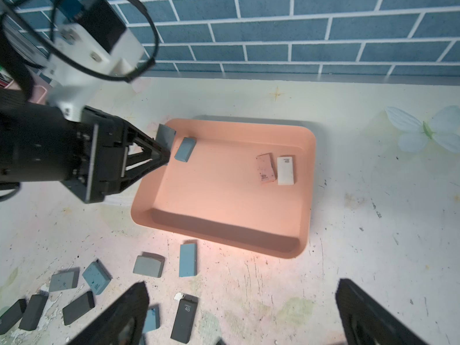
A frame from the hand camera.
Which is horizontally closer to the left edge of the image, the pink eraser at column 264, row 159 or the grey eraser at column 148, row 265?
the grey eraser
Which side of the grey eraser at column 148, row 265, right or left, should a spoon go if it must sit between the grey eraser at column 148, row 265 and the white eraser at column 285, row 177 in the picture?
right
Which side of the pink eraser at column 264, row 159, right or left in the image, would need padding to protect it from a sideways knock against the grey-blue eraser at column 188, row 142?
left
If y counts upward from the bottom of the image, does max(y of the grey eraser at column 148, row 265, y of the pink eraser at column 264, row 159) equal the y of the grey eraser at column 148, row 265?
no
